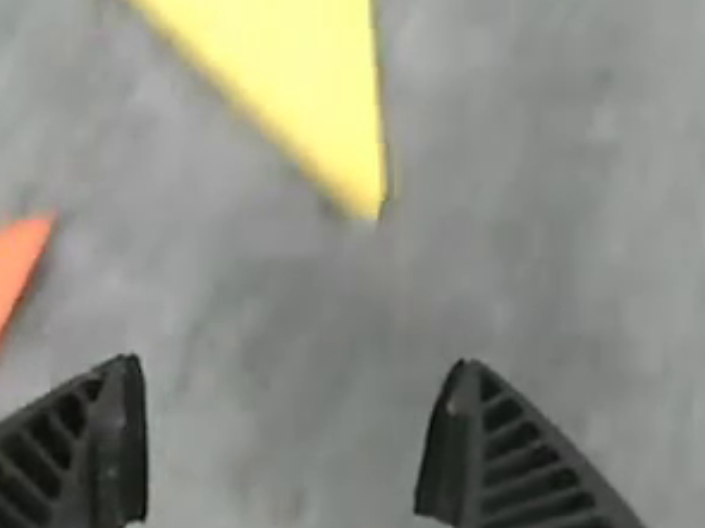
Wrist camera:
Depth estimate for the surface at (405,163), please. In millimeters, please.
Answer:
222 mm
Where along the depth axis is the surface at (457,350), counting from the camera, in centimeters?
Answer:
22.5 cm
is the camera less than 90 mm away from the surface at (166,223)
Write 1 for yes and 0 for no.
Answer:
0
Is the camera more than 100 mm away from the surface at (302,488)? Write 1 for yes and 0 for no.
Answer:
1
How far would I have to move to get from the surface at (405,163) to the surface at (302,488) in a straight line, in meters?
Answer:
0.067 m
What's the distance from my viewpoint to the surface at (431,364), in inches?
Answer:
8.8 in
